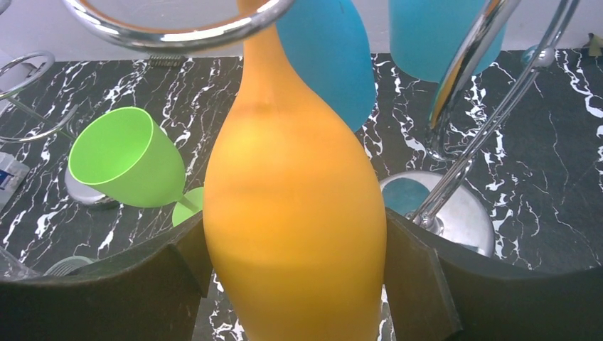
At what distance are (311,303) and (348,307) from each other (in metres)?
0.01

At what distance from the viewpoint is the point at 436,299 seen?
8.2cm

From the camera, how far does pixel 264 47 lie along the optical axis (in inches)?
3.35

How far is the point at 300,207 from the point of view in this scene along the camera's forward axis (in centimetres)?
9.1

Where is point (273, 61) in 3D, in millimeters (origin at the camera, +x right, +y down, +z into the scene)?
(-8, -32, 87)

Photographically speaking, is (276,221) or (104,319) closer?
(104,319)

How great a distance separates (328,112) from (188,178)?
1.286 feet

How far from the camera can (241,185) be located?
0.09 m

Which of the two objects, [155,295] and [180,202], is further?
[180,202]

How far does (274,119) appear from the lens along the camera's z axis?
3.51 inches

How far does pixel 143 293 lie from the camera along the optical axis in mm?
75

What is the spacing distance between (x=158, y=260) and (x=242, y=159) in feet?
0.12

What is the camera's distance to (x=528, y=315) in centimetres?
5.3

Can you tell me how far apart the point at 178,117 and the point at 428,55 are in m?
0.43

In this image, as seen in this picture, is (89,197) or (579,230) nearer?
(579,230)

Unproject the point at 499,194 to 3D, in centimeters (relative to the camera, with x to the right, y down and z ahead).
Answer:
(22.7, 2.4, 35.2)

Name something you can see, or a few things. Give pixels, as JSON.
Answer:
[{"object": "orange wine glass", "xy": [295, 214]}]

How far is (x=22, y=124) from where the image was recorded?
58.5 centimetres
